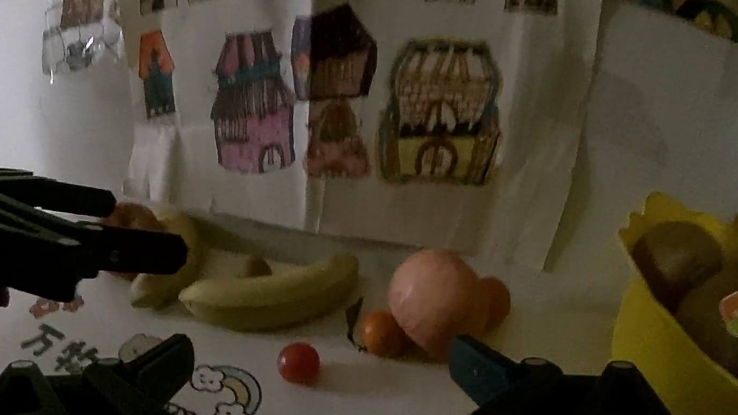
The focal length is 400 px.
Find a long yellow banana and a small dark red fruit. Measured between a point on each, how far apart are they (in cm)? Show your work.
Long yellow banana: pixel (256, 304), depth ≈ 25.8 cm
Small dark red fruit: pixel (297, 360), depth ≈ 22.1 cm
Offset across the image ≈ 4.0 cm
Depth offset = 25.8 - 22.1 = 3.7 cm
Total distance = sqrt(offset across the image^2 + depth offset^2) = sqrt(4.0^2 + 3.7^2) = 5.4 cm
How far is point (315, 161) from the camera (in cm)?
28.5
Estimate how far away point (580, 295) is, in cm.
26.5
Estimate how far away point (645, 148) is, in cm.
20.1
